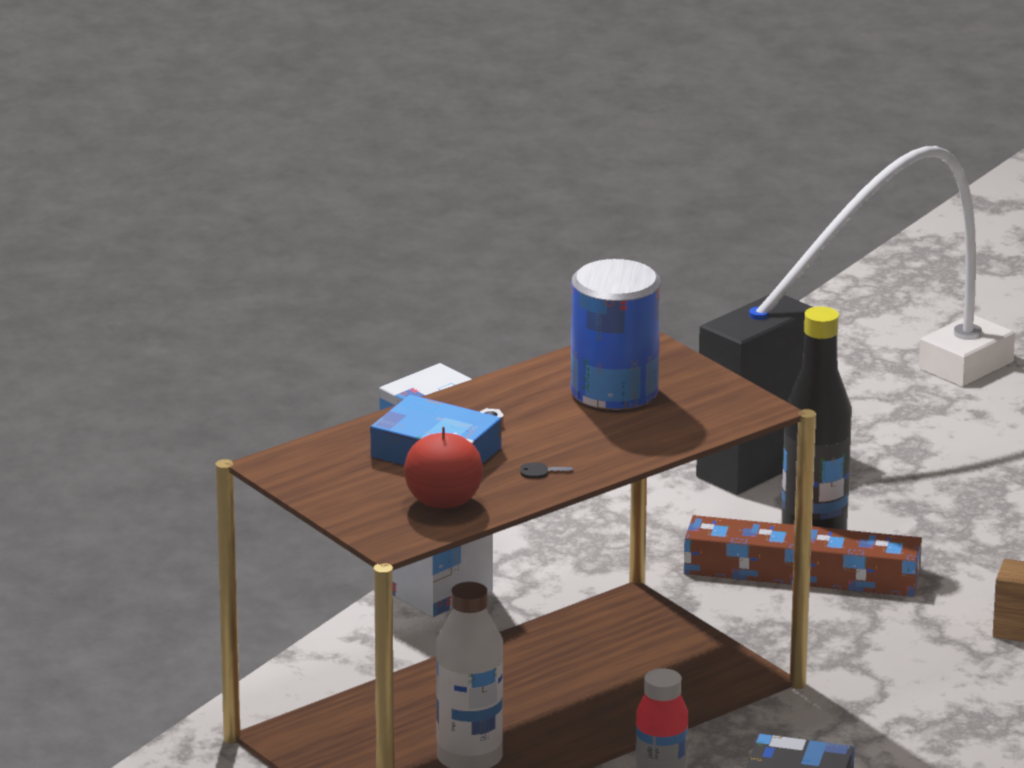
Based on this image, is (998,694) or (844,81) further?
(844,81)

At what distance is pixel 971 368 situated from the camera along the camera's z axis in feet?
15.115

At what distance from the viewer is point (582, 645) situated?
415.1 cm

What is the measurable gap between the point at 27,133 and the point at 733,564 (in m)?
3.034

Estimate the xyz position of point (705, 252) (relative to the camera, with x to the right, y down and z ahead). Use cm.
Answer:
(27.4, -18.6, 673.9)

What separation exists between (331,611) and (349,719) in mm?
1785

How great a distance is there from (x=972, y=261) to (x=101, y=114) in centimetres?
281.4

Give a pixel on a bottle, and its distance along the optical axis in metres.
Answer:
[469, 682], 3.925 metres

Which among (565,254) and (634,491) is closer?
(634,491)

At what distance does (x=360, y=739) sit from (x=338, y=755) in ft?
0.103

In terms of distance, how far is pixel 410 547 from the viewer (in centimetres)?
377.5

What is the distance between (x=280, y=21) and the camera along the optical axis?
24.583ft

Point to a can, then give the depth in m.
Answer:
(615, 335), 3.949 m

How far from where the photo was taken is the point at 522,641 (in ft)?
13.637

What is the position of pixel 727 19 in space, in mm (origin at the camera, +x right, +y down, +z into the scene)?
(339, -574, 7505)

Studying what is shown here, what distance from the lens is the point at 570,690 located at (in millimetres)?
4082

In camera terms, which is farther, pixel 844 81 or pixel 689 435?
pixel 844 81

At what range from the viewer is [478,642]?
12.846 ft

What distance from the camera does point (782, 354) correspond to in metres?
4.386
